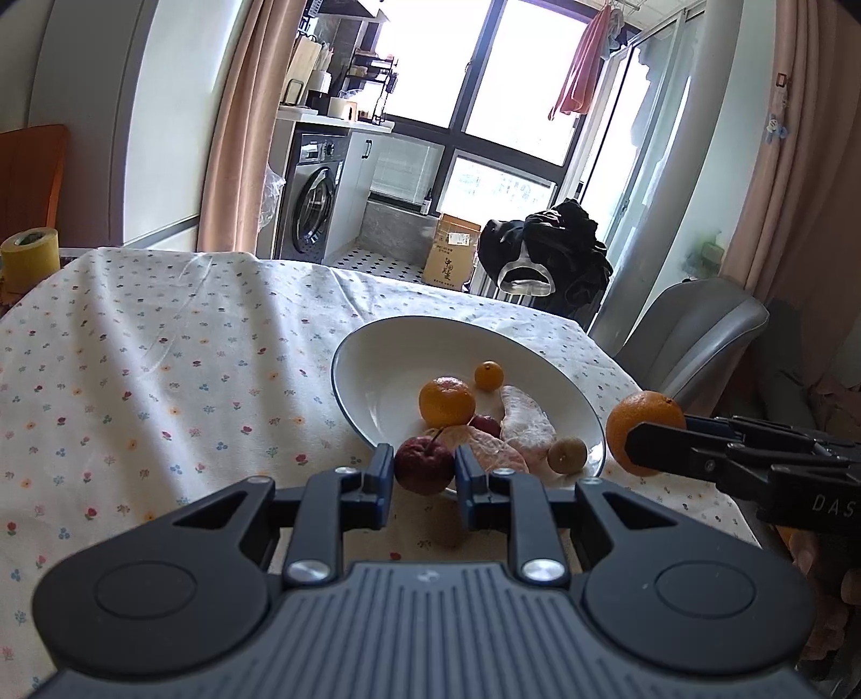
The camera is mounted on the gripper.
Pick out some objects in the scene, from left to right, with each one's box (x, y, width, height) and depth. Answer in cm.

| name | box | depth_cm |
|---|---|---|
| washing machine | [273, 129, 77, 134] | 157.6 |
| white plate | [331, 316, 275, 172] | 30.1 |
| cardboard box | [423, 214, 59, 77] | 244.0 |
| black clothing pile | [478, 199, 134, 119] | 115.6 |
| pink towel | [548, 4, 64, 116] | 160.2 |
| gray chair | [615, 278, 154, 134] | 98.2 |

